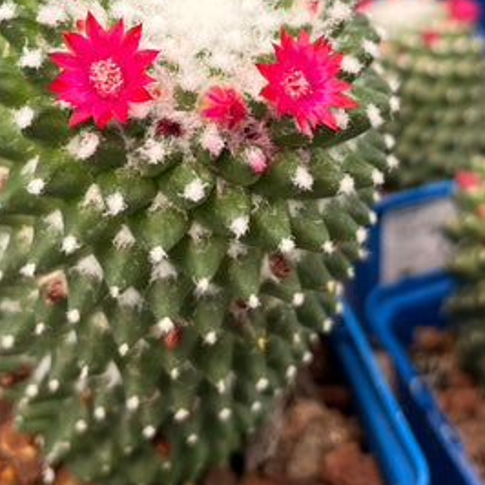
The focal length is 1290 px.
1. From this vantage point, how far off is the point at (124, 434)? A rough figure will do.
0.25 meters
2. From this vantage point, how far off is the point at (75, 148)? A rough figure will do.
0.21 meters
3. From this vantage point, how far off is the cactus crown at (161, 174)? A rough figure will do.
0.21 meters
